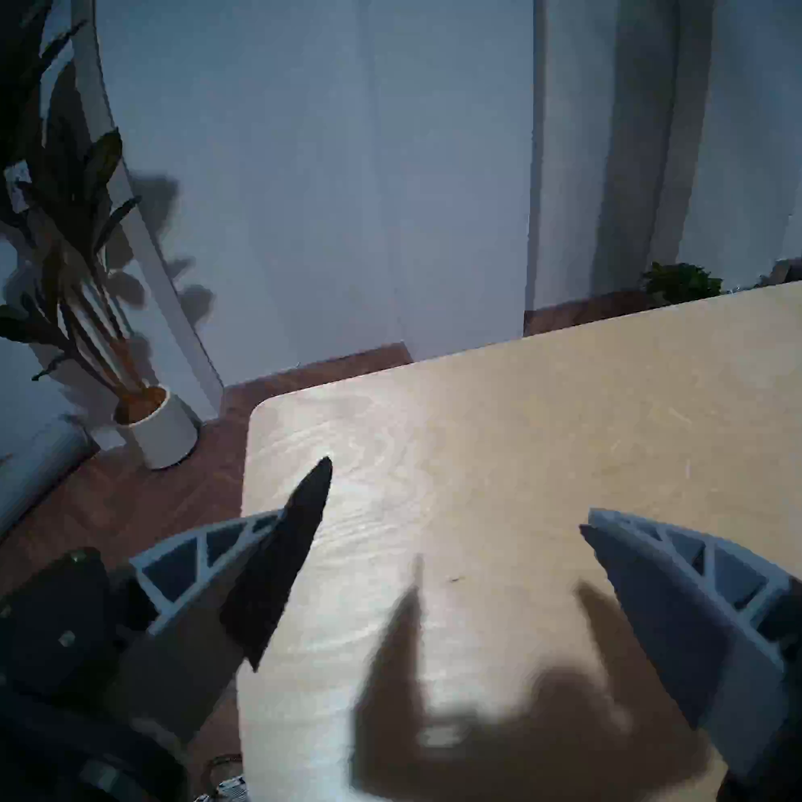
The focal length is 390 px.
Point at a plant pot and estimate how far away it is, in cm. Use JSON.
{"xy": [165, 435], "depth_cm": 120.4}
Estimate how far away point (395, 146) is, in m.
1.110
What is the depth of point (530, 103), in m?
1.148
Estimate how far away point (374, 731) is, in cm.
15.3
